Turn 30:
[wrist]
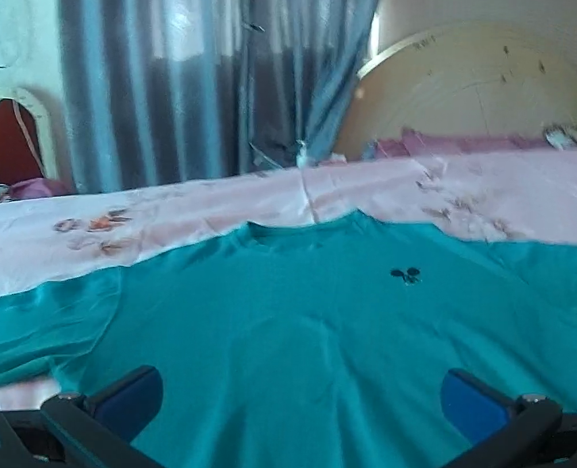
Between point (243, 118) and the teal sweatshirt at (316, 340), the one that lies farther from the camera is point (243, 118).
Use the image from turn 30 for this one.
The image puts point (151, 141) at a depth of 66.3 inches.
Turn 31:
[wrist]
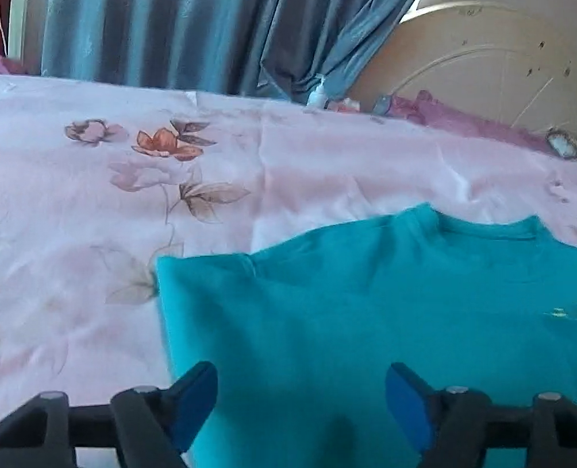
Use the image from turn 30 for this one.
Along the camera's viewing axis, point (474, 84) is 73.1 inches out.
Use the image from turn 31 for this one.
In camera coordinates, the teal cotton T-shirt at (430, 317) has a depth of 9.8 inches.
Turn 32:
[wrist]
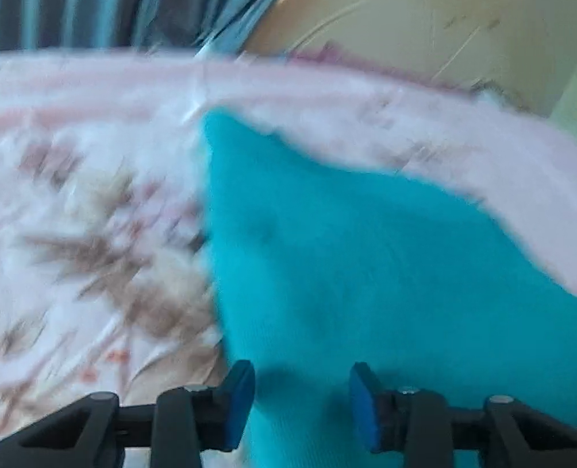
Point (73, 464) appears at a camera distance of 2.5 inches.
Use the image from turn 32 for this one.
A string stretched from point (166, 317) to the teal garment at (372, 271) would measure 4.2 inches.
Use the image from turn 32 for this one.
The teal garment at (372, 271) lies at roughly 8.6 inches from the camera.
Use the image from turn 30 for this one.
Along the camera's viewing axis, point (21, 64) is 58.0 inches out.
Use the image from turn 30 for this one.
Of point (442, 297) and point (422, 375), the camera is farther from point (442, 297).
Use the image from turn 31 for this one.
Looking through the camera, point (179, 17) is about 50.5 inches away.
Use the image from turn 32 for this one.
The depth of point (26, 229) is 8.7 inches.
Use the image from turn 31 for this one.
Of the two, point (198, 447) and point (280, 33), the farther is point (280, 33).
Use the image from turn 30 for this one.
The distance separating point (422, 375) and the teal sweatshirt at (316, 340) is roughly 4.0 inches.
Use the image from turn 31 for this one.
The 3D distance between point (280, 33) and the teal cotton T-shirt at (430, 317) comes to 54.2 inches.
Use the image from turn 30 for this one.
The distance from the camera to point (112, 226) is 23.2 inches.
